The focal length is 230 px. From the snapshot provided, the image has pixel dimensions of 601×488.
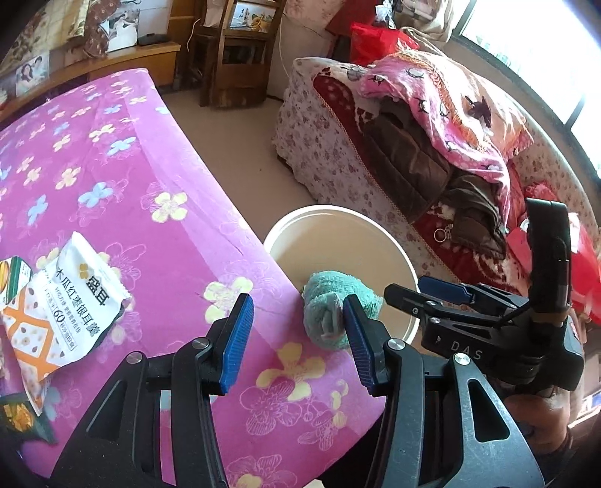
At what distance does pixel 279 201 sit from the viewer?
865 millimetres

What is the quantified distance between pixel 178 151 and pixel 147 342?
0.218m

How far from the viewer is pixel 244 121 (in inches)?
44.86

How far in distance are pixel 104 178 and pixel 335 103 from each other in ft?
2.026

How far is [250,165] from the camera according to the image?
3.072 feet

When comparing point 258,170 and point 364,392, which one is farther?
point 258,170

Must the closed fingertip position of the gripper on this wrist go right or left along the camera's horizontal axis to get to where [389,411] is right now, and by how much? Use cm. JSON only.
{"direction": "right", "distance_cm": 2.5}

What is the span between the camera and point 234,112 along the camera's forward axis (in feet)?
3.854

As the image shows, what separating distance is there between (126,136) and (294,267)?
39.7cm

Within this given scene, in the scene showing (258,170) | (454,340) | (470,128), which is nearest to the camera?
(454,340)

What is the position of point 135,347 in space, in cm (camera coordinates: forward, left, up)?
(12.1, 11.3, -7.1)

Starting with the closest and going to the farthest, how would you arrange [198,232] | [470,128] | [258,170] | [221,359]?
1. [221,359]
2. [198,232]
3. [470,128]
4. [258,170]

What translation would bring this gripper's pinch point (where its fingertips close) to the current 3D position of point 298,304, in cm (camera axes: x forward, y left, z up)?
(5.2, -0.1, -1.2)

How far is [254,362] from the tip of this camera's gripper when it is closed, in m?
0.057

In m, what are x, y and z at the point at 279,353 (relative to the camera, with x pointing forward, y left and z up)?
(0.154, 0.013, -0.078)

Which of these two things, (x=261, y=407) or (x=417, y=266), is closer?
(x=261, y=407)

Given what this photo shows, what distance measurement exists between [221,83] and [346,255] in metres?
1.185

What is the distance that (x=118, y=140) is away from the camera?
0.721 ft

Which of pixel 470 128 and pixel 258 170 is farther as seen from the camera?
pixel 258 170

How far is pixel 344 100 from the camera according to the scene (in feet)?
1.866

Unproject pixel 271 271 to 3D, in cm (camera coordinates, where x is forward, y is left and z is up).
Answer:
(19.2, 2.2, -2.2)

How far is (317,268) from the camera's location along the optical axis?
50.6 centimetres

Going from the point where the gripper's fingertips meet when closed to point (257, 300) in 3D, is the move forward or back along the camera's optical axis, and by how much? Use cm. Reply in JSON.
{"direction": "forward", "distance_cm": 4.2}

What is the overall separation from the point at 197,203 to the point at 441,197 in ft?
1.790

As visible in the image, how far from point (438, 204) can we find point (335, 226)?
0.311 m

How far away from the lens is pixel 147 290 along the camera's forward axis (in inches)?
5.76

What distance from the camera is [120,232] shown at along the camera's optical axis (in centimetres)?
16.1
